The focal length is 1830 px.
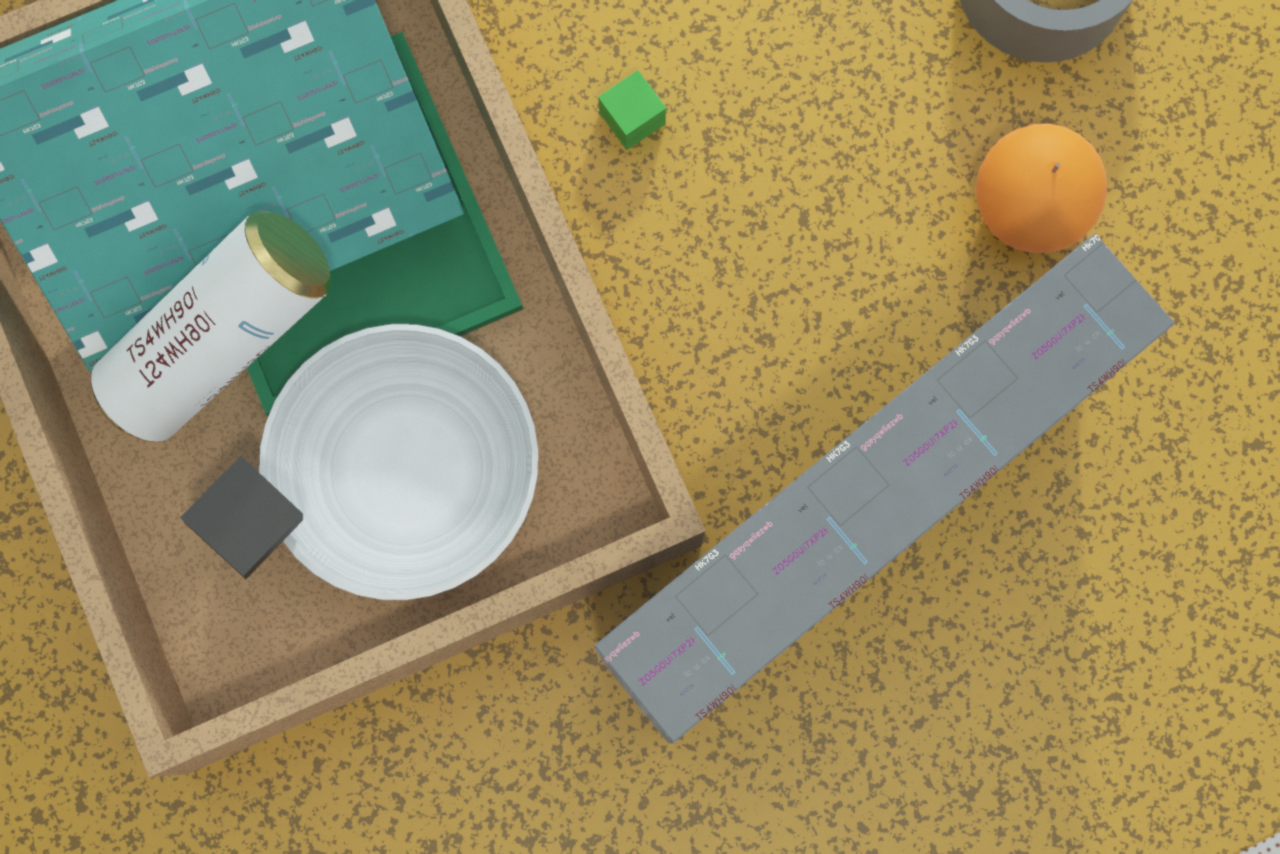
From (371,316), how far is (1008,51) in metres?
0.39

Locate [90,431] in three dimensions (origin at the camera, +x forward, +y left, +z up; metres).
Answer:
(1.003, 0.301, -0.002)

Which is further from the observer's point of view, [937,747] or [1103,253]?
[937,747]

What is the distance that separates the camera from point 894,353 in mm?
1012

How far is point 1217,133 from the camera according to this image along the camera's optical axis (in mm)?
1032

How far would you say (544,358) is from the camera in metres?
1.01

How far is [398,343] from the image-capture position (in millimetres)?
983

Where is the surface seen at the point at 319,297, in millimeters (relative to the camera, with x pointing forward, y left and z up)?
(898, 157, 63)

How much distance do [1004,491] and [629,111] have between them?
29.2 centimetres

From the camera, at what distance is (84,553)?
0.92 metres

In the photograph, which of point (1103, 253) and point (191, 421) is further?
point (191, 421)

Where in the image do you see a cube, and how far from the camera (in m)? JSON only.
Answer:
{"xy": [243, 517], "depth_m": 0.910}

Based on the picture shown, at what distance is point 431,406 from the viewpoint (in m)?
1.00

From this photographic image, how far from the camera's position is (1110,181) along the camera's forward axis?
1028 mm

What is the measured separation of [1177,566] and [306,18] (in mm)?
540

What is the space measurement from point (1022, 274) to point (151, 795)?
55.1 cm

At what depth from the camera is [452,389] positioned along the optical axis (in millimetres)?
995

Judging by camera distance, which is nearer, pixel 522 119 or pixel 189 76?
pixel 189 76
